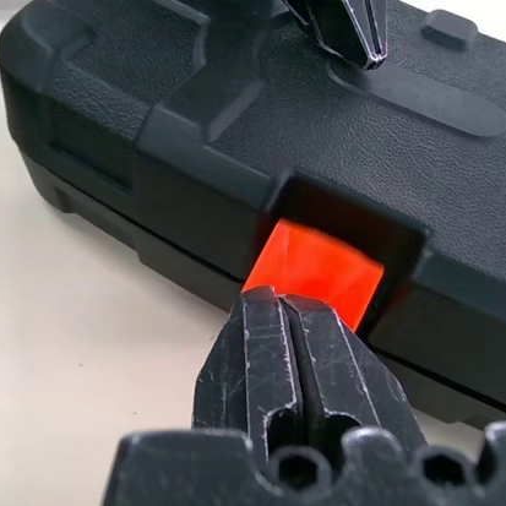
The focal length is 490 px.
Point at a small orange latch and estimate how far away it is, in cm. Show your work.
Position in the image: (317, 266)
Edge pixels: (260, 253), (373, 294)
Span in pixels = √((373 − 260)² + (294 − 253)²) = 120 px
Physical span ≈ 2.8 cm
Distance = focal length × physical span / span in pixels = 490 × 2.8 / 120 = 11.4 cm
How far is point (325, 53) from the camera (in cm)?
15.4
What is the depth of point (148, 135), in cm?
12.5
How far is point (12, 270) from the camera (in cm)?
15.8
